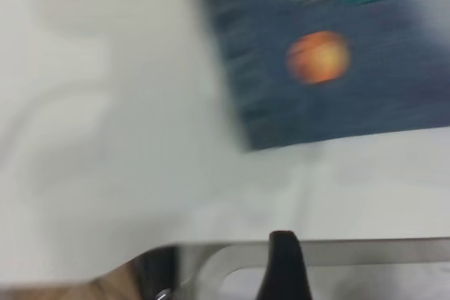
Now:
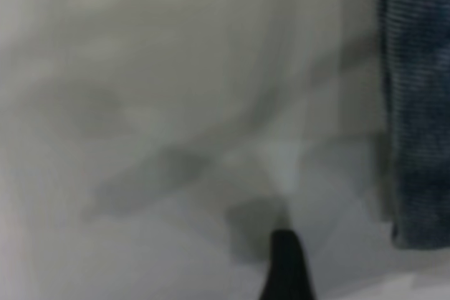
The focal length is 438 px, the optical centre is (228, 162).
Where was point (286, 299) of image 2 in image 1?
on the gripper
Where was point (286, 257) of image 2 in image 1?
on the gripper
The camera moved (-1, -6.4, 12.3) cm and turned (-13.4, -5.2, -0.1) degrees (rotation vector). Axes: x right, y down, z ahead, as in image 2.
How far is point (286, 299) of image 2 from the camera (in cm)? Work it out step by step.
In image 1: it moves with the camera, so can't triangulate
Depth by eye ≈ 9.2 cm
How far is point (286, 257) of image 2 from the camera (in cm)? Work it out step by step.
In image 1: it moves with the camera, so can't triangulate
Depth by eye ≈ 10.8 cm
